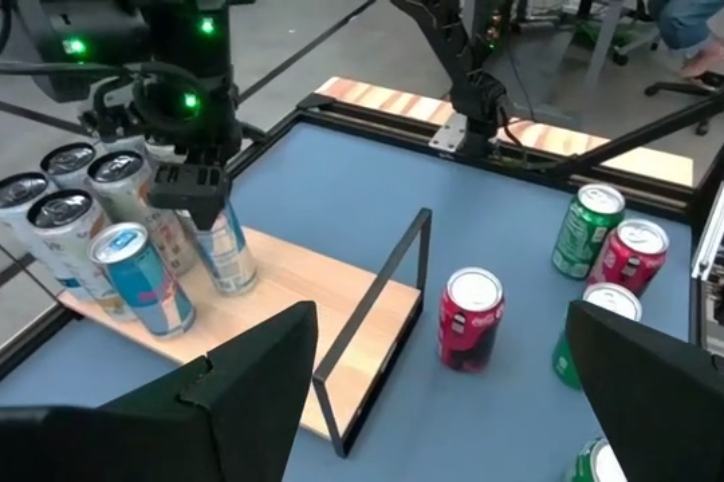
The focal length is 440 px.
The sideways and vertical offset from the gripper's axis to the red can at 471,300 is 2.3 inches to the right and 5.6 inches down.
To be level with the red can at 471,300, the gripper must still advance 11.4 inches.
